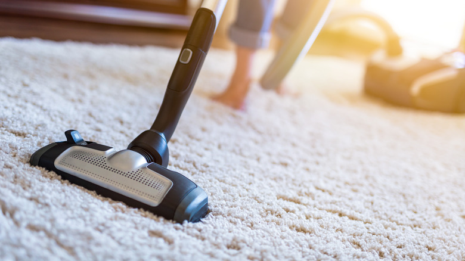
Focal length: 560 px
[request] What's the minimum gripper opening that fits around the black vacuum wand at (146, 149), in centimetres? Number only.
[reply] 24.5
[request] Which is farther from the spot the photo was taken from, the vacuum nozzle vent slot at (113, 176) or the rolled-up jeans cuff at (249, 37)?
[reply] rolled-up jeans cuff
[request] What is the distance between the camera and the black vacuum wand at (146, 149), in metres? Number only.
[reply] 0.920
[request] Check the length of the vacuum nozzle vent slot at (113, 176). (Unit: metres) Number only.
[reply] 0.176
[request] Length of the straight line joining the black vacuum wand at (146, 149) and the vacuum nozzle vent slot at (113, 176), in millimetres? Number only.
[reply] 79
